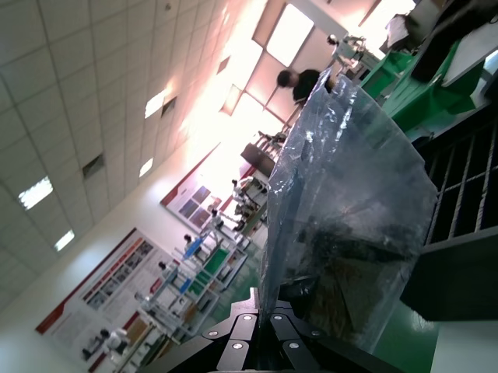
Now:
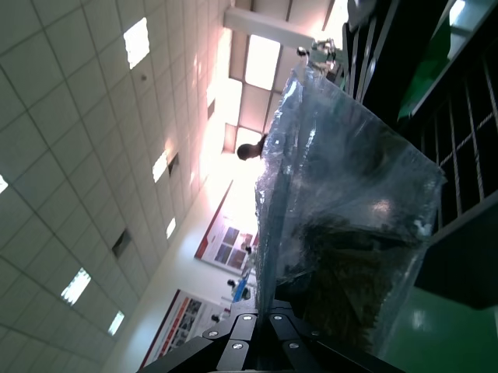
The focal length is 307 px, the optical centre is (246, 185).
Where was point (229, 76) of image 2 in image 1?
[253, 38]
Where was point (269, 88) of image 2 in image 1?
[287, 64]
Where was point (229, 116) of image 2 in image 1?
[239, 78]
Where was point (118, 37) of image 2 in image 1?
out of view
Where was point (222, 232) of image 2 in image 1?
[194, 188]
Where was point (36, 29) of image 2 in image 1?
out of view
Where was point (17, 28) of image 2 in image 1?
out of view
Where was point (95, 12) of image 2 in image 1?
out of view
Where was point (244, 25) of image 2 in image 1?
out of view
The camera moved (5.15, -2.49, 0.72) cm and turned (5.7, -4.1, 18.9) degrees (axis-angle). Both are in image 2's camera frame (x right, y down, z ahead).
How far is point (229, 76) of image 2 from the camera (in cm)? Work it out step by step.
In image 1: (253, 38)
Lens distortion: small
With the camera's turn undone = (253, 38) rotated by (-5.7, 4.1, -18.9) degrees = (233, 75)
Disparity in x = 233 − 229 = 4 px, too small to triangulate
Estimated depth ≈ 656.5 cm
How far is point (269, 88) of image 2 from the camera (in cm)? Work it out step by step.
In image 1: (287, 64)
Lens distortion: small
With the camera's turn undone = (287, 64) rotated by (-5.7, 4.1, -18.9) degrees = (272, 87)
Disparity in x = 272 − 269 = 3 px, too small to triangulate
Estimated depth ≈ 664.7 cm
